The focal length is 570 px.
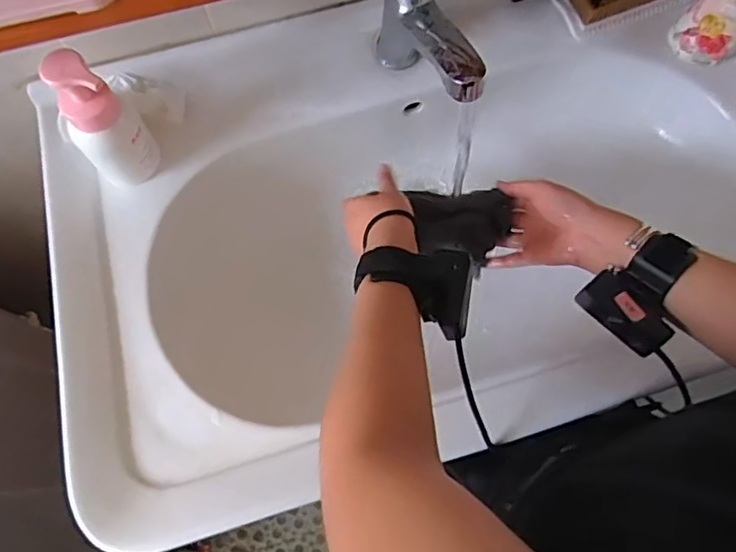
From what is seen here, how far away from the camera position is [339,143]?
25.16 inches

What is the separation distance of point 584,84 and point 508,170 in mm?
128

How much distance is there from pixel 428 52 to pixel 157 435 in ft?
1.36

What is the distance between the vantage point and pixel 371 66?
0.62 metres

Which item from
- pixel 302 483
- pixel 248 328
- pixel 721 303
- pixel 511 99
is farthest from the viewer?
pixel 511 99

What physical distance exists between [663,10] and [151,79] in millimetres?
575

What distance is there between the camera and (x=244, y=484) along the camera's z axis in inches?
19.55

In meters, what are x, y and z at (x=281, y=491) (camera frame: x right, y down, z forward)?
(-0.073, 0.176, 0.491)

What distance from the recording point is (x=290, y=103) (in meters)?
0.58

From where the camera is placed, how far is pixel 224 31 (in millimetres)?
587

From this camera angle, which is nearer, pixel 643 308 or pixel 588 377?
pixel 643 308

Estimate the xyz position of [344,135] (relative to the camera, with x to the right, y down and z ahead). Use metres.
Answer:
(-0.028, -0.162, 0.634)

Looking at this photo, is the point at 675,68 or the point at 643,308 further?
the point at 675,68

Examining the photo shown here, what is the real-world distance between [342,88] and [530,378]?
14.10 inches

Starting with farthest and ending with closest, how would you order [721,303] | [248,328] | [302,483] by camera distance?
1. [248,328]
2. [302,483]
3. [721,303]

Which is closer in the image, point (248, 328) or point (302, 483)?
point (302, 483)

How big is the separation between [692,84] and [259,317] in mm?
524

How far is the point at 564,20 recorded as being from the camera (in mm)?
617

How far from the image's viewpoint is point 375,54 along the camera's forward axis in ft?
2.04

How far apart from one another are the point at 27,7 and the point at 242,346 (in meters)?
0.35

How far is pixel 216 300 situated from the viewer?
0.58 meters

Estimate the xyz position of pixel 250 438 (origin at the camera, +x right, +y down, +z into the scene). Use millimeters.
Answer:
(-105, 139, 512)

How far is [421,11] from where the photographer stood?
1.624ft
